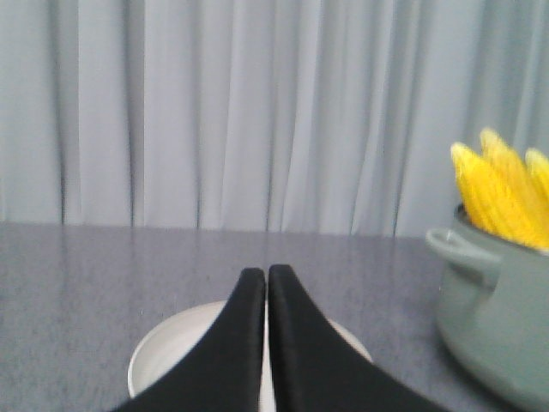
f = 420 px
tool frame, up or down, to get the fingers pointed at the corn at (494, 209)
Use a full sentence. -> For pointing at the corn at (494, 209), the required vertical shift in the tool frame is down.
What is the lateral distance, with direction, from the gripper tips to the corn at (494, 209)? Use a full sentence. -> For the fingers to line up with the corn at (494, 209), the hand should shift 21.5 centimeters to the right.
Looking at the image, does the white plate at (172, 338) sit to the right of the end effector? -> No
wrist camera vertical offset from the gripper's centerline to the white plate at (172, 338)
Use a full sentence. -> Viewed through the wrist-mounted camera, the white plate at (172, 338) is displaced vertically from the gripper's boresight by 19.7 centimeters down.
